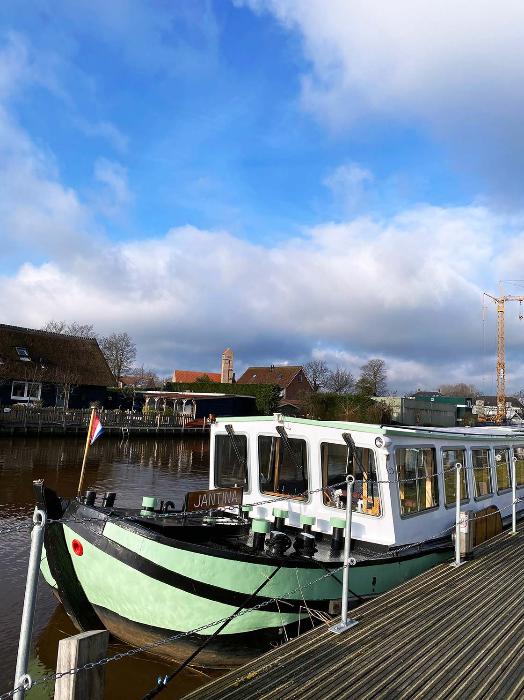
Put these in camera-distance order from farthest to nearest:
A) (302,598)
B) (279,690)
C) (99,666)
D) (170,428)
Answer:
(170,428) → (302,598) → (279,690) → (99,666)

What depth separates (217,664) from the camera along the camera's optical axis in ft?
18.8

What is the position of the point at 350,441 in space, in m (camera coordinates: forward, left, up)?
(7.15, -1.32, -1.37)

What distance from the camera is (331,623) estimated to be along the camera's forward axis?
5266mm

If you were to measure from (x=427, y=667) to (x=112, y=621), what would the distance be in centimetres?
371

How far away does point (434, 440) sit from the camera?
7949 millimetres

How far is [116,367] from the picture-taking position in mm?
62719

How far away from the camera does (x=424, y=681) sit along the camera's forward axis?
419cm

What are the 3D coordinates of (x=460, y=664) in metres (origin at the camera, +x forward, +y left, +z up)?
(4.52, -1.87, -2.96)

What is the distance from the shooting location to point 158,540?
5.40m

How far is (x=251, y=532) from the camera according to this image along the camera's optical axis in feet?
23.9

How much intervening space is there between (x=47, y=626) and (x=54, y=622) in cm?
14

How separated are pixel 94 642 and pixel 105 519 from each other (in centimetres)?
273

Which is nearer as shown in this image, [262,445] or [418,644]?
[418,644]

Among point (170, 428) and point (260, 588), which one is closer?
point (260, 588)

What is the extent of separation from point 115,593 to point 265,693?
8.29ft

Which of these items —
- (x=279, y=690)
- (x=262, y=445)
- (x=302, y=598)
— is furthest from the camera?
(x=262, y=445)

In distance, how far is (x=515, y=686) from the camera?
417 cm

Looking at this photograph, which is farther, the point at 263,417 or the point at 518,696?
the point at 263,417

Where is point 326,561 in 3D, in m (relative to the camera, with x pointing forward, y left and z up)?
(6.12, -0.82, -2.70)

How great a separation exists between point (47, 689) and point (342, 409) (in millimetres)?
37874

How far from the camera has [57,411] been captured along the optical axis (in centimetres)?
3191

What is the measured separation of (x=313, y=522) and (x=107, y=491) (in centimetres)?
1163
